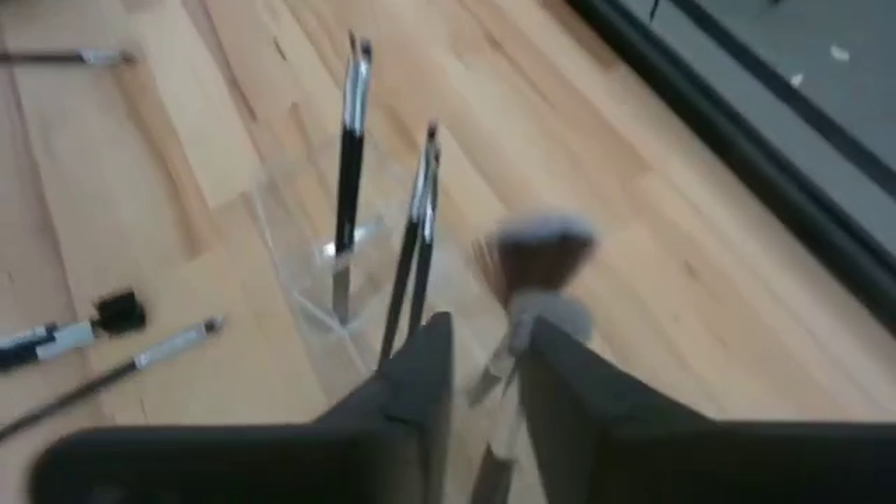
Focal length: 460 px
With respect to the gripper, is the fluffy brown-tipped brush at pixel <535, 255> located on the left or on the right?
That's right.
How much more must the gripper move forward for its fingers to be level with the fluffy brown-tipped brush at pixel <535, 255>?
Roughly 2.5 cm ahead of the tips.
